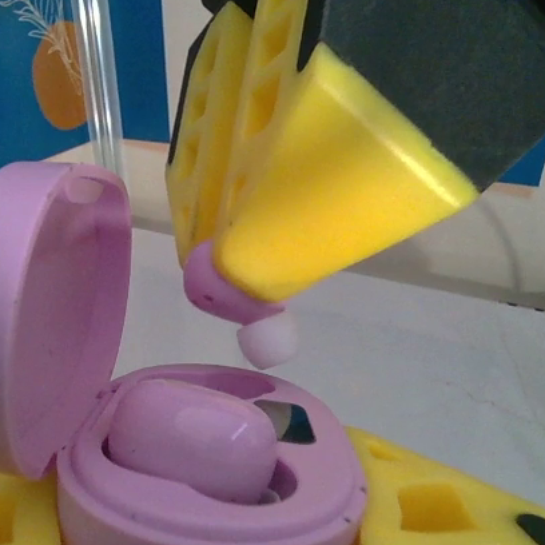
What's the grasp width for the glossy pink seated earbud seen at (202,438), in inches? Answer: ~0.5in.
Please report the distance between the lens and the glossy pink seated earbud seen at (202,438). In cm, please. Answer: ~7.0cm.
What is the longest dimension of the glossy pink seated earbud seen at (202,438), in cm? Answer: ~2.4cm.
